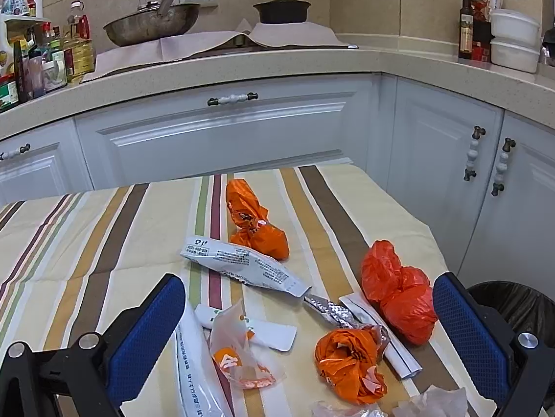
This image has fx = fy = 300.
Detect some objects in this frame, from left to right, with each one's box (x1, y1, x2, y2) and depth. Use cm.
- white plastic packet: [181, 235, 310, 297], 26.8 cm
- clear plastic bag: [210, 301, 283, 389], 16.5 cm
- orange plastic bag: [226, 179, 289, 260], 28.8 cm
- orange plastic bag: [315, 326, 387, 405], 17.9 cm
- white plastic packet: [339, 292, 422, 379], 18.7 cm
- orange plastic bag: [361, 241, 438, 345], 21.2 cm
- red plastic bag: [361, 241, 401, 302], 23.8 cm
- white plastic container: [490, 9, 540, 49], 67.3 cm
- white plastic container: [491, 39, 539, 73], 72.4 cm

